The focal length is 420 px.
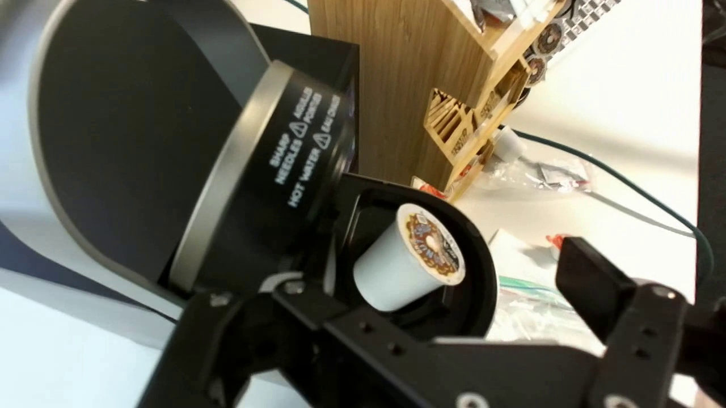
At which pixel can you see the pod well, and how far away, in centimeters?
[480,271], 24.5 centimeters

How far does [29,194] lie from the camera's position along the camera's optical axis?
11.9 cm

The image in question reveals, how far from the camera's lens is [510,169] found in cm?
61.1

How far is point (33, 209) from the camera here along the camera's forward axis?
12.2 centimetres

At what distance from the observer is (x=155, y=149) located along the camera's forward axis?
0.776ft

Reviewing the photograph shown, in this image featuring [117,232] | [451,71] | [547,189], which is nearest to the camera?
[117,232]

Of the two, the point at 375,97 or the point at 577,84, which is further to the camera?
the point at 577,84

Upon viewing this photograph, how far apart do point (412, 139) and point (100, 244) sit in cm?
29.4

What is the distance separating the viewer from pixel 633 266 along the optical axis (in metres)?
0.559

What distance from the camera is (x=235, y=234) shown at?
5.55 inches

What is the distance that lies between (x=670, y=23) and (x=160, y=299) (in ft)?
3.354

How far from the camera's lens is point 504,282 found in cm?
53.0

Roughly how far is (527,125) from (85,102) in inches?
24.24

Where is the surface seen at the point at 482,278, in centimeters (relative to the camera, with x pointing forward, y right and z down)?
(24.3, 6.8, 4.3)

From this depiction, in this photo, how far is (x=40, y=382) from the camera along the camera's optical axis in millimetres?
480

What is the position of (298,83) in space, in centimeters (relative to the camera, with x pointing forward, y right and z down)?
(15.8, -2.6, -4.7)

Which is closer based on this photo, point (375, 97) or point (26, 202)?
point (26, 202)

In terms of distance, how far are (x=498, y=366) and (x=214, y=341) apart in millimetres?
62
